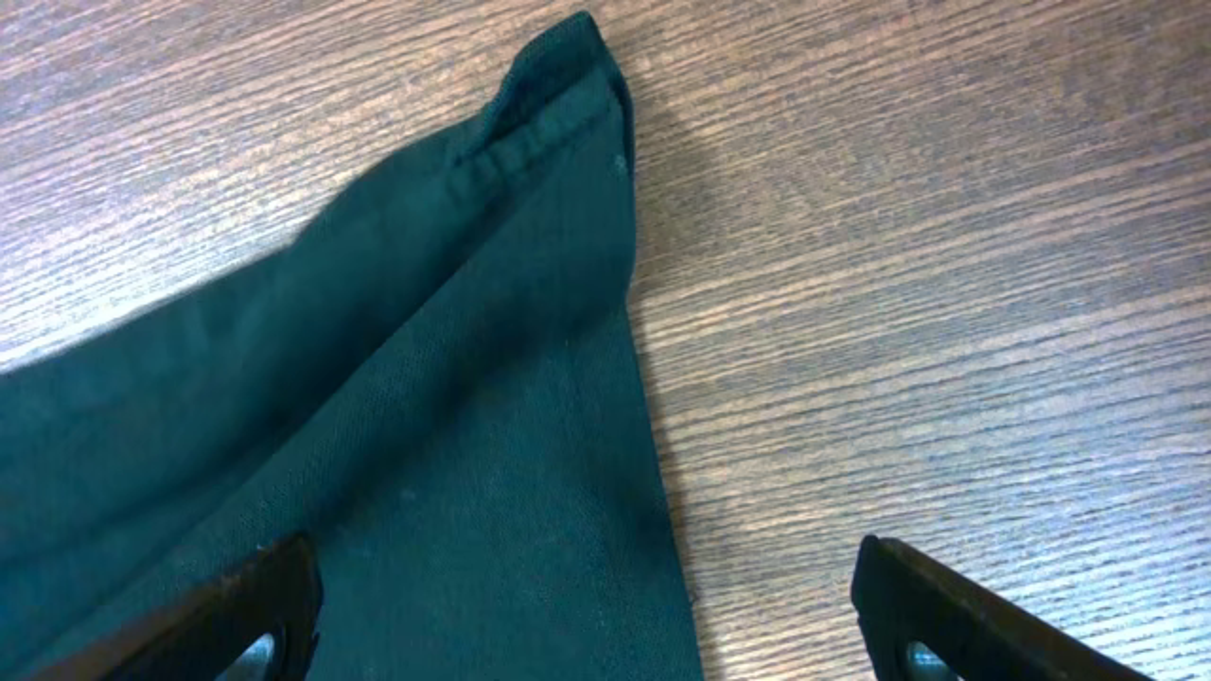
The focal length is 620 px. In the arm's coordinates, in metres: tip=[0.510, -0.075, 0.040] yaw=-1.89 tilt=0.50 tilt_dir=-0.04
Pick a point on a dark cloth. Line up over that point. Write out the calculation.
Dark cloth: at (375, 398)
Where the gripper would land: (629, 503)
Offset right in the picture ≈ -0.061 m
Offset up in the picture ≈ 0.023 m
Picture right, in the arm's axes = (cos(yaw), sin(yaw)) = (cos(-1.89), sin(-1.89)) = (-0.314, -0.949)
Picture up, in the arm's axes = (-sin(yaw), cos(yaw)) = (0.949, -0.314)
Move = offset right · picture right + offset up · picture up = -0.061 · (-0.314, -0.949) + 0.023 · (0.949, -0.314) = (0.041, 0.051) m
New position = tip + move = (0.510, -0.075) + (0.041, 0.051) = (0.551, -0.024) m
Length of the move = √(0.041² + 0.051²) = 0.065 m
Already lined up (within 0.02 m)? 0.065 ≥ 0.02, so no
